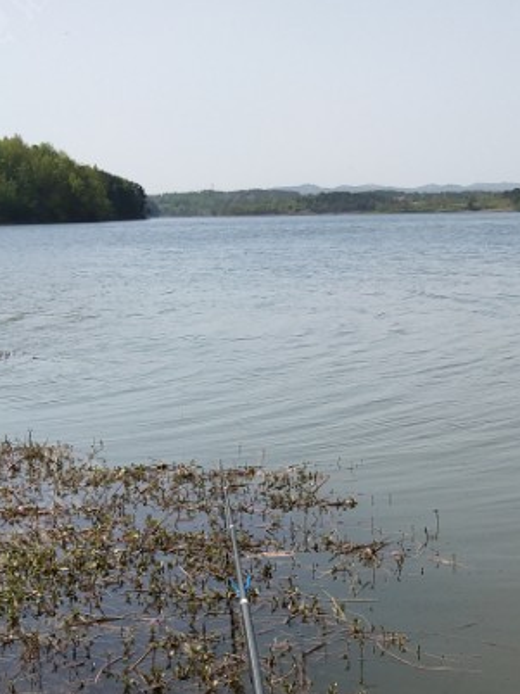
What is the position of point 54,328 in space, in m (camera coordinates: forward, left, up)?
(23.94, 4.68, 0.33)

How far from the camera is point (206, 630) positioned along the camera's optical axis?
661 centimetres

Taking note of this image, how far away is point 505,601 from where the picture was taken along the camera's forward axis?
7045 millimetres

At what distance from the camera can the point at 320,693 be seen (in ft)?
19.0

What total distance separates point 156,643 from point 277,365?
460 inches

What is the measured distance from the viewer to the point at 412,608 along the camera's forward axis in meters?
7.00

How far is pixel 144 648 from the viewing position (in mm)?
6397

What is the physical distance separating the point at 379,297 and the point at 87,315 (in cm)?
819

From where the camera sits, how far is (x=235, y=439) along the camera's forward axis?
1251 centimetres

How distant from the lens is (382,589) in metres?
7.36

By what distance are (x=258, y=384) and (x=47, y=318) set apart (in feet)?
36.6

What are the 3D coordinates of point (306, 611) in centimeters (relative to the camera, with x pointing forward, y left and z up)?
(689, -32, -184)

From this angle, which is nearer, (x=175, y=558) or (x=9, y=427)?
(x=175, y=558)

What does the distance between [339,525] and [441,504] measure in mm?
1172

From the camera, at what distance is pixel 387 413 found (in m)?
13.7

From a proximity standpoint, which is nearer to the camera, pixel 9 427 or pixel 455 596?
pixel 455 596

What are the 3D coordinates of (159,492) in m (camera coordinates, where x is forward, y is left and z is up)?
(9.85, 0.97, -1.43)

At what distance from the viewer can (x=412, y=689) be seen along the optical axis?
5.82 metres

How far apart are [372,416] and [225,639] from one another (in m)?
7.36

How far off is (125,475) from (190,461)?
1.04 meters
